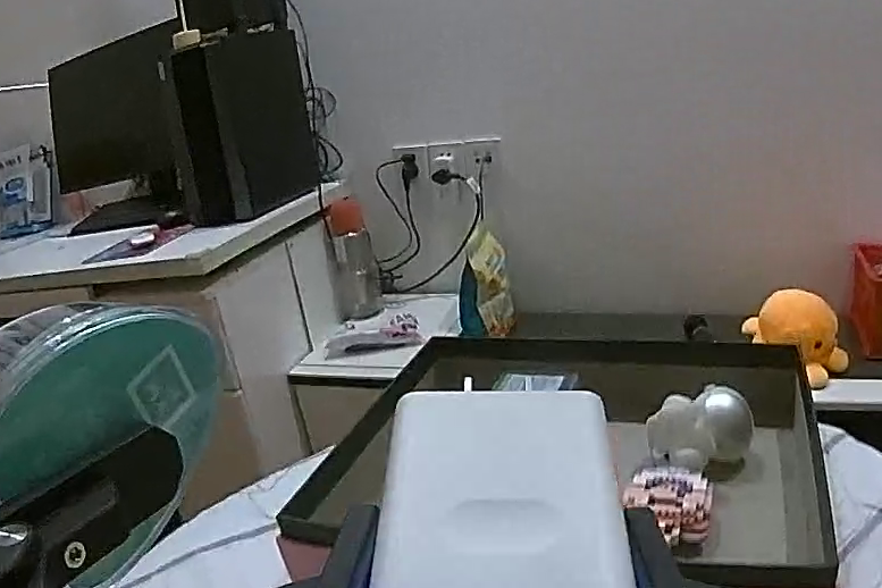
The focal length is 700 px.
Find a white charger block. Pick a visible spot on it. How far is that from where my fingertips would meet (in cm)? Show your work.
Where the fingertips would meet: at (500, 544), depth ≈ 12.9 cm
White charger block: at (500, 569), depth ≈ 9.8 cm
Ahead = object depth - fingertip depth = 9.8 - 12.9 = -3.1 cm
Right of the fingertips ≈ 0.0 cm
Down from the fingertips ≈ -0.5 cm
Total distance = √(ahead² + right² + down²) = √((-3.1)² + 0.0² + (-0.5)²) = 3.1 cm
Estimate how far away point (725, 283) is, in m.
1.40
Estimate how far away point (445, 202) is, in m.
1.48
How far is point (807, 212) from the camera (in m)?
1.28
